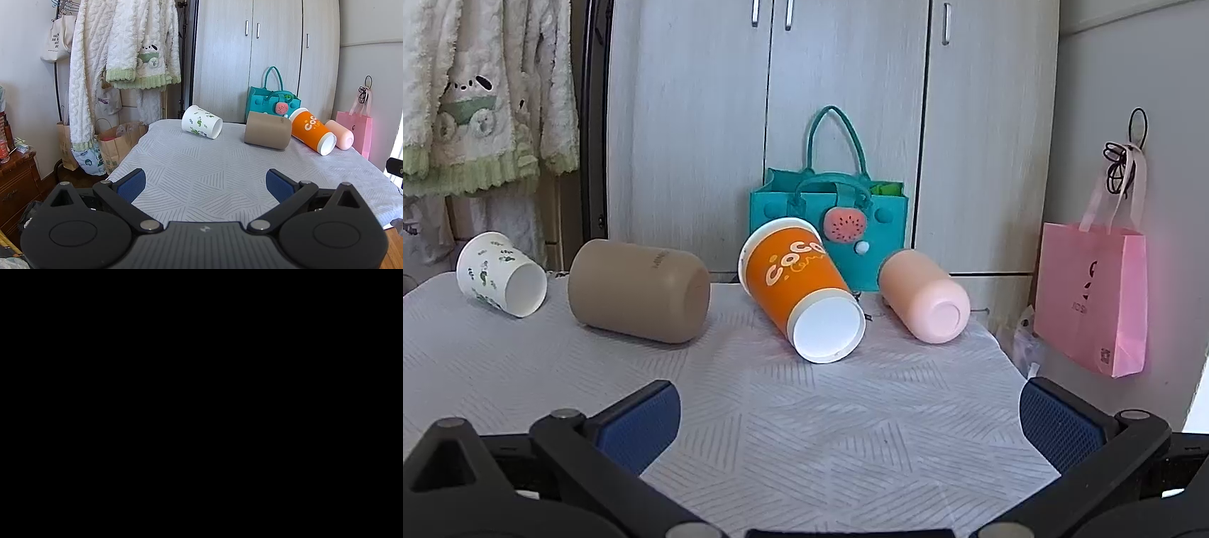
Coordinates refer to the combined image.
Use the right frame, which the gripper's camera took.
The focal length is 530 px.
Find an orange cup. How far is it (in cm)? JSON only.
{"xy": [802, 288], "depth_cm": 40.8}
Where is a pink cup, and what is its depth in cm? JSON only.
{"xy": [923, 296], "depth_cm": 44.6}
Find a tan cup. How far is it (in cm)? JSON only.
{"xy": [639, 292], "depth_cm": 38.5}
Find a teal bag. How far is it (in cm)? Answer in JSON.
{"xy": [834, 209], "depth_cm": 96.1}
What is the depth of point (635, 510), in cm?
6.0
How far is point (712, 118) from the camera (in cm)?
108.3
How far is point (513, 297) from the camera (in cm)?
40.9
